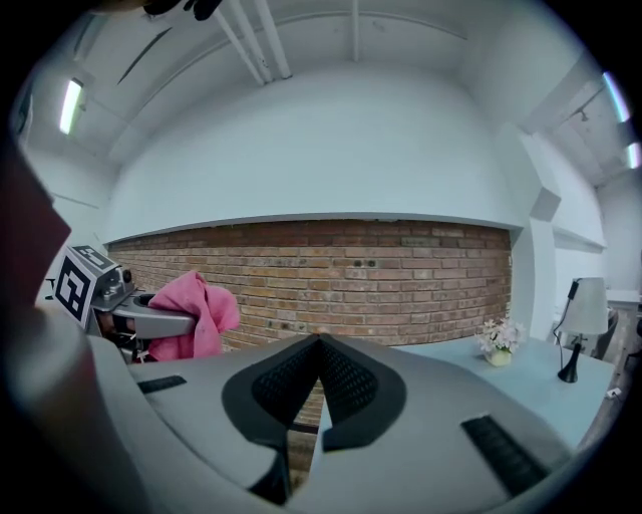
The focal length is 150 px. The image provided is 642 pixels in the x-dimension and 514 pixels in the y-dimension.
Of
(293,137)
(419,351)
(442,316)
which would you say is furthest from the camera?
(293,137)

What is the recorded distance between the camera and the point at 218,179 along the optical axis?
76.3 cm

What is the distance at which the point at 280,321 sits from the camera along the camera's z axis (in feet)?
2.55

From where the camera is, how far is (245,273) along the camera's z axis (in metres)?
0.83

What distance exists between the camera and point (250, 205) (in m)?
0.71

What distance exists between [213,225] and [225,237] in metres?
0.11

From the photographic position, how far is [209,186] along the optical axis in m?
0.77

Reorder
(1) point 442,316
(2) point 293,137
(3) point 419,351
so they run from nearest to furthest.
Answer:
1. (3) point 419,351
2. (1) point 442,316
3. (2) point 293,137

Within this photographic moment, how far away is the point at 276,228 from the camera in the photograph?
832 millimetres

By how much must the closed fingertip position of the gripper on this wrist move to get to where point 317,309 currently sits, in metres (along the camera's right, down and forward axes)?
(-0.010, 0.227, 0.653)

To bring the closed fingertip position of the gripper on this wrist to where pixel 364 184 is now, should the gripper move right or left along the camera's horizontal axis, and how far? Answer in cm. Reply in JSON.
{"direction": "right", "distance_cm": 21.0}

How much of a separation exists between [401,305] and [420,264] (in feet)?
0.78

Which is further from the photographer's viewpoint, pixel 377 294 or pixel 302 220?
pixel 302 220

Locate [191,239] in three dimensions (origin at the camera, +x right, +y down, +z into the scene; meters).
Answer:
(-0.972, -0.123, 0.930)

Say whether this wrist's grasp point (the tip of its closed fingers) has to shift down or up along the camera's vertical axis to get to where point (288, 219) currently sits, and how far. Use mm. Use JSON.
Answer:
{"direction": "up", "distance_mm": 237}

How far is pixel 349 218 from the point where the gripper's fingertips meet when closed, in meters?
0.67

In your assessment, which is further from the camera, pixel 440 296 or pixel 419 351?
pixel 440 296

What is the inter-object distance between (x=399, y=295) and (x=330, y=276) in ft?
1.22

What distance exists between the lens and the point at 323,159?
2.244ft

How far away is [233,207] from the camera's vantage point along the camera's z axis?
0.73 meters

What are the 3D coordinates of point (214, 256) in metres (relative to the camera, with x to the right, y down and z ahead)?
(-0.702, 0.005, 0.879)

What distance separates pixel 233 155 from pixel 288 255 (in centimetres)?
72.9

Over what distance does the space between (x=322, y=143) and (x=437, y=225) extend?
0.77m

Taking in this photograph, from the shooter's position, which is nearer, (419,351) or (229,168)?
(419,351)

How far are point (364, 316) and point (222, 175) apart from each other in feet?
3.76

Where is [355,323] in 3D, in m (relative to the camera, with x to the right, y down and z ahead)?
(0.178, 0.348, 0.727)

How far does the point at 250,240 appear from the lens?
2.787 ft
